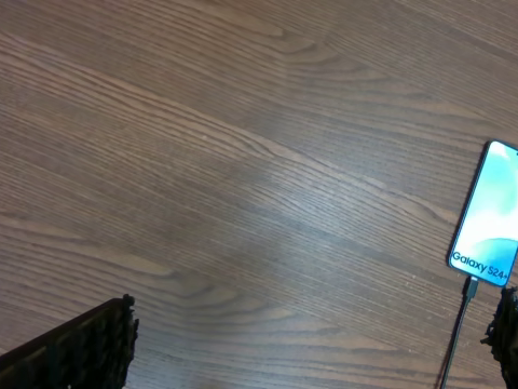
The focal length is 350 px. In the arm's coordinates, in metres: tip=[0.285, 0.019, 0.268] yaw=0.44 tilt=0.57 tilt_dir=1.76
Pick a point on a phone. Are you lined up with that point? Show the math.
Phone: pixel (499, 209)
Spot straight below the gripper: (261, 251)
Error right in the picture ≈ 0.269 m
Error up in the picture ≈ 0.048 m
Picture right, in the arm's axes = (cos(yaw), sin(yaw)) = (cos(0.44), sin(0.44)) = (0.905, 0.426)
Picture up, in the arm's axes = (-sin(yaw), cos(yaw)) = (-0.426, 0.905)
Move = error right × picture right + error up × picture up = 0.269 × (0.905, 0.426) + 0.048 × (-0.426, 0.905) = (0.223, 0.158) m
Goal = tip + move = (0.285, 0.019) + (0.223, 0.158) = (0.508, 0.177) m
Distance to move = √(0.223² + 0.158²) = 0.273 m
Lined up (within 0.02 m)? 0.273 ≥ 0.02, so no
